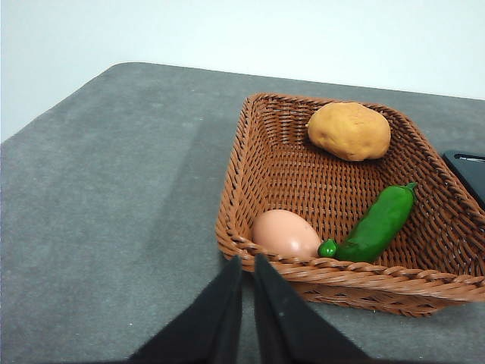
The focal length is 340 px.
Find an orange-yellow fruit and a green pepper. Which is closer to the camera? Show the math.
Orange-yellow fruit: pixel (348, 131), depth: about 37.1 cm
Green pepper: pixel (375, 223), depth: about 27.5 cm
Comparison: 27.5 < 37.1
Closer to the camera: green pepper
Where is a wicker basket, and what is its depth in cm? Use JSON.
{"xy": [250, 162], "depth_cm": 31.2}
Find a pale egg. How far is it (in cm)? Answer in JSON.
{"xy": [287, 234], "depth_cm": 24.0}
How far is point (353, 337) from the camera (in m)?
0.232
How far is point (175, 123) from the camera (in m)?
0.476
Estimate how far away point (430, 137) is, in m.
0.525
